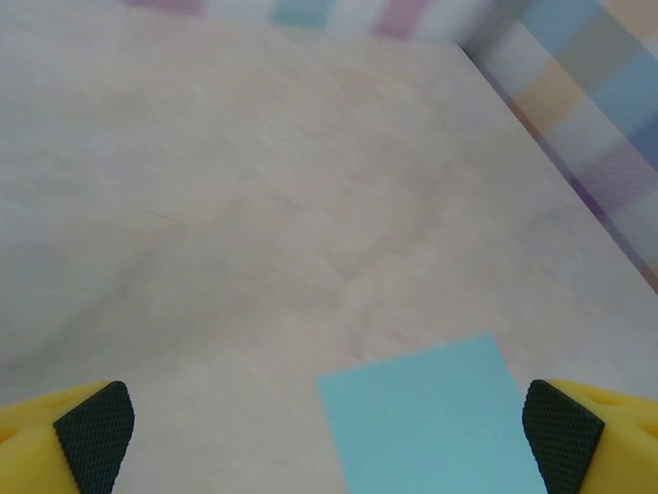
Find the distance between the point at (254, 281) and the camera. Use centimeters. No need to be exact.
About 31 centimetres.
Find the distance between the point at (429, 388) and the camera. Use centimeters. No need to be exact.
About 32 centimetres.
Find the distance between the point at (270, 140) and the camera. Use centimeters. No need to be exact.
About 39 centimetres.
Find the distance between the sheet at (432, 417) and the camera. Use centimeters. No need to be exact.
About 31 centimetres.
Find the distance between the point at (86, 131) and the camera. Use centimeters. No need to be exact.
About 31 centimetres.
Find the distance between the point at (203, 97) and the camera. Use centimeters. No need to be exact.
About 38 centimetres.
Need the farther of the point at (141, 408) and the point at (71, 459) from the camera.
The point at (141, 408).
